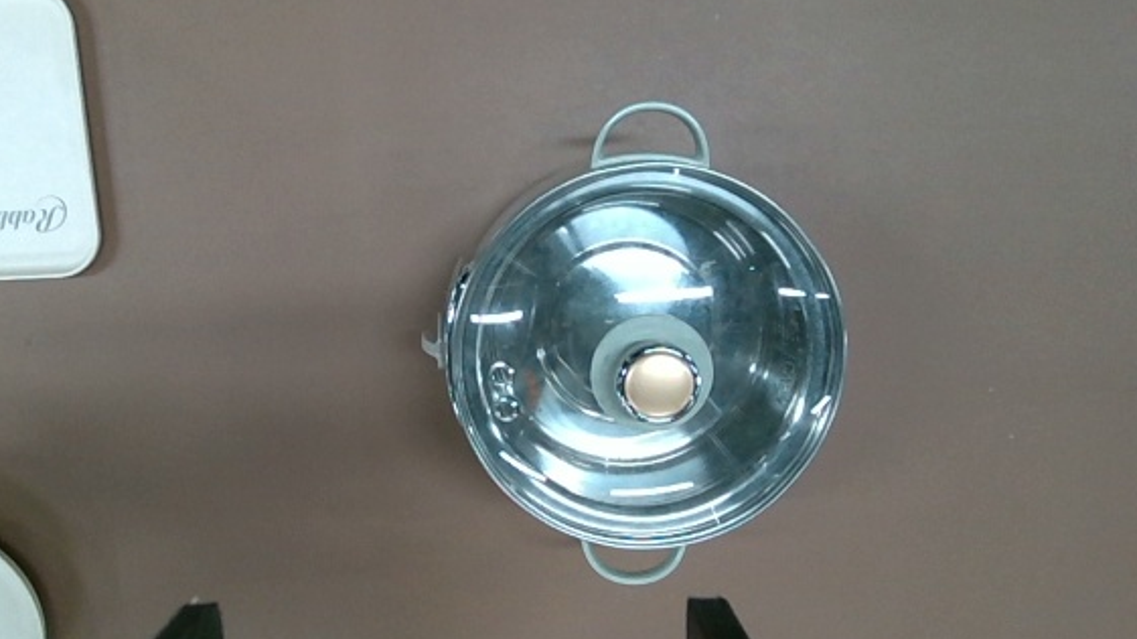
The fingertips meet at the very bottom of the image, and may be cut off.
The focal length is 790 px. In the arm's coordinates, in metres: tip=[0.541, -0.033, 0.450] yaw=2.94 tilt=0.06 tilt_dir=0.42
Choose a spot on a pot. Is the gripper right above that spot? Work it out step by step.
Pot: at (647, 372)
Where the gripper would land: (516, 326)
Gap right in the picture ~ 0.076 m
Gap up in the picture ~ -0.006 m
Picture right, in the arm's axes = (cos(yaw), sin(yaw)) = (cos(2.94), sin(2.94)) = (-0.980, 0.200)
Picture up, in the arm's axes = (-sin(yaw), cos(yaw)) = (-0.200, -0.980)
Move = gap right * picture right + gap up * picture up = 0.076 * (-0.980, 0.200) + (-0.006) * (-0.200, -0.980) = (-0.073, 0.021) m
New position = tip + move = (0.541, -0.033) + (-0.073, 0.021) = (0.468, -0.012) m
Length of the move = sqrt((-0.073)**2 + 0.021**2) = 0.076 m
Lined up (within 0.02 m)? 0.076 >= 0.02, so no
